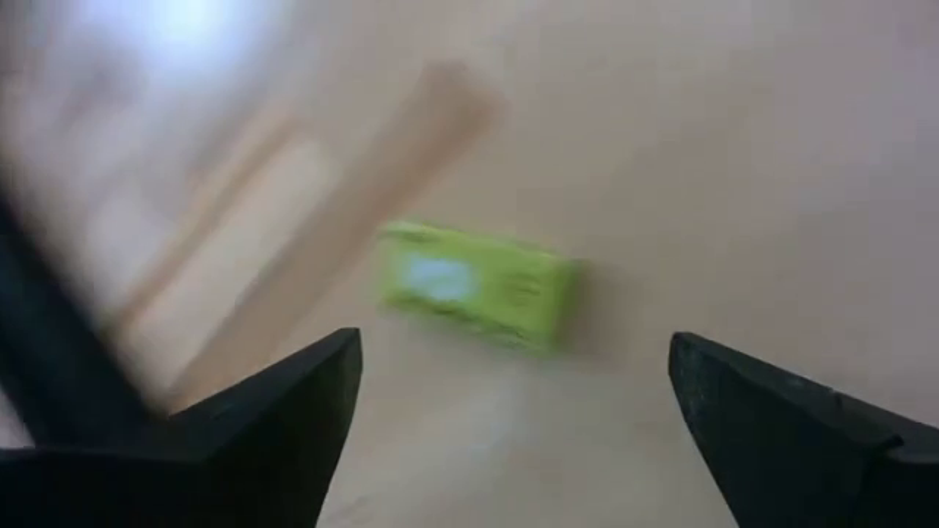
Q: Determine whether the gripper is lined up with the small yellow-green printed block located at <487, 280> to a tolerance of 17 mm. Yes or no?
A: Yes
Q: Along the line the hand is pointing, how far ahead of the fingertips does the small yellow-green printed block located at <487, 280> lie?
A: 4 cm ahead.
